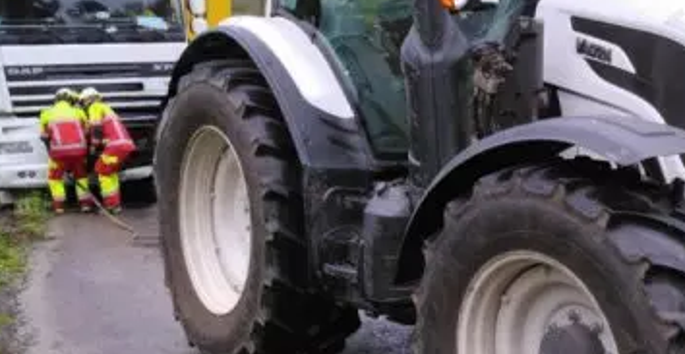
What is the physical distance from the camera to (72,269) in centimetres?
898

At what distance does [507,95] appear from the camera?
418cm

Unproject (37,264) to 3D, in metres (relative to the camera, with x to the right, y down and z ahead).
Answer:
(-2.37, 0.68, 9.32)

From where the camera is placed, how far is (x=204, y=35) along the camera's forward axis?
578cm

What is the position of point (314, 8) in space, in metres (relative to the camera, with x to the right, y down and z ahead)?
(-0.13, -0.77, 5.34)

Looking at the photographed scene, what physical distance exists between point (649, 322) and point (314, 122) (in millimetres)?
2121

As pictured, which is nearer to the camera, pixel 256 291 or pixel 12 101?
pixel 256 291

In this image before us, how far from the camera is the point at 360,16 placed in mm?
4987

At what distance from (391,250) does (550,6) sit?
1080 mm

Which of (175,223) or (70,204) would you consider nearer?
(175,223)

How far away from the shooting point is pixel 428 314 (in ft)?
12.4

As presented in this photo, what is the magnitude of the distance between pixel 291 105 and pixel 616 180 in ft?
5.88

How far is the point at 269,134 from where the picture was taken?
16.5 feet

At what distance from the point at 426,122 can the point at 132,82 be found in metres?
9.30

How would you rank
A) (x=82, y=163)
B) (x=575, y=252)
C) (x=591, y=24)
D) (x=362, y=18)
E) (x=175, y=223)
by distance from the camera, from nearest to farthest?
(x=575, y=252) < (x=591, y=24) < (x=362, y=18) < (x=175, y=223) < (x=82, y=163)

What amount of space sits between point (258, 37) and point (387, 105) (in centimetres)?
79

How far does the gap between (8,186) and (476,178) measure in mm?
9837

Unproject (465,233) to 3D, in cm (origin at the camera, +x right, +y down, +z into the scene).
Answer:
(39, 18, 363)

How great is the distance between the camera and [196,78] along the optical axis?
219 inches

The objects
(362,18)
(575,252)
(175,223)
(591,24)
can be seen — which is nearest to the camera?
(575,252)

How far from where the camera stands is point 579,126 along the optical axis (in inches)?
136

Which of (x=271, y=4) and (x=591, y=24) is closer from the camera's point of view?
(x=591, y=24)

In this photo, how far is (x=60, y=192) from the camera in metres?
12.4
